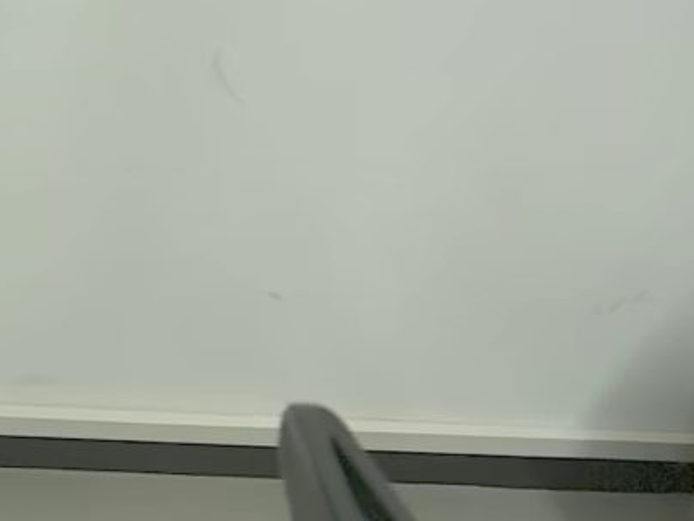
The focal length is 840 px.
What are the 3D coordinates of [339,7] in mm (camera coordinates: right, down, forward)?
(-8, -166, 597)

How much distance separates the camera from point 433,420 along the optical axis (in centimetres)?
81.3

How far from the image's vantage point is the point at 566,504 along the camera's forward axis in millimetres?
870

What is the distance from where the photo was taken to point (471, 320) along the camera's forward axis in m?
0.763

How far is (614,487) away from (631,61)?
43.0 centimetres

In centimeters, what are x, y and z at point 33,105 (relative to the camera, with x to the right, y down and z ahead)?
(-21.2, -11.1, 56.6)

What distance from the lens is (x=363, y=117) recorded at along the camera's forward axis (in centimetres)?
64.3

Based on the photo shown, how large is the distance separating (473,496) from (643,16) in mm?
436

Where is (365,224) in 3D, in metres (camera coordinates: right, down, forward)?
(0.012, -0.027, 0.688)

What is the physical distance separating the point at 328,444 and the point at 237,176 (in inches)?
21.58

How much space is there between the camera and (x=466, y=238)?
0.719 m

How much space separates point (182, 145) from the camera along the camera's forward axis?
2.012 feet

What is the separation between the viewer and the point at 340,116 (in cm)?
63.6

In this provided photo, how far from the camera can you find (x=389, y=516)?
91mm

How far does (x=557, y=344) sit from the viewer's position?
0.800 metres
